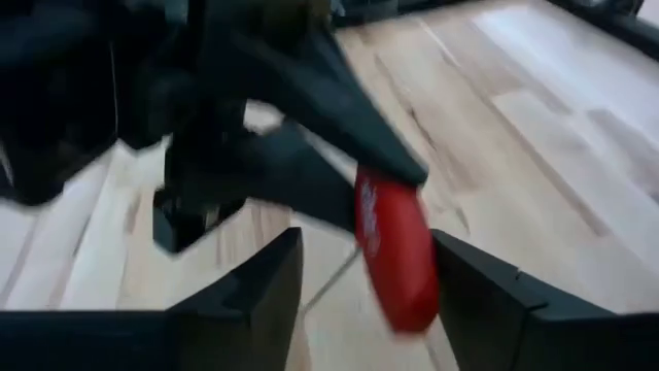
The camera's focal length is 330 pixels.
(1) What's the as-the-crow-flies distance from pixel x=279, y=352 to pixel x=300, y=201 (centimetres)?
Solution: The straight-line distance between pixel x=279, y=352 and pixel x=300, y=201 is 5.5cm.
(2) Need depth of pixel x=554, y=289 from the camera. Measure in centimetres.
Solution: The picture puts pixel x=554, y=289 at a depth of 6.6cm.
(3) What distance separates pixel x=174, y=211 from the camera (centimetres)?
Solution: From where the picture was taken, pixel x=174, y=211 is about 14.4cm away.
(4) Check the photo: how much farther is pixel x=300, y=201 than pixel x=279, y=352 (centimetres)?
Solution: Pixel x=300, y=201 sits deeper in the scene than pixel x=279, y=352, by 4.3cm.
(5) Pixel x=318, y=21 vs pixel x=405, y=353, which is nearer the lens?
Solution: Measured from the camera, the closer of pixel x=318, y=21 and pixel x=405, y=353 is pixel x=318, y=21.
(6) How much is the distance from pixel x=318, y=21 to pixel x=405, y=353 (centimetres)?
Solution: A string stretched from pixel x=318, y=21 to pixel x=405, y=353 would measure 17.8cm.
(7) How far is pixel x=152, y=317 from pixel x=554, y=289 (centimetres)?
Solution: The Euclidean distance from pixel x=152, y=317 to pixel x=554, y=289 measures 7.1cm.
